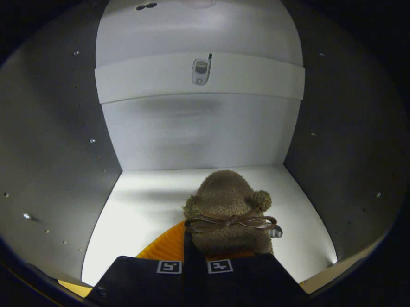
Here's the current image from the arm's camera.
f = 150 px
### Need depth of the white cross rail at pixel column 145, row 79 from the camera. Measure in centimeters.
around 17.0cm

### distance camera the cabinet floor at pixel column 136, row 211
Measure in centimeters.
around 18.3cm

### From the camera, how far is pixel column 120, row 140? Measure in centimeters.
around 21.9cm

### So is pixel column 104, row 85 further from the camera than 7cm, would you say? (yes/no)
yes

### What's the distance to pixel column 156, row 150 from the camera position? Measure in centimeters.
around 23.8cm

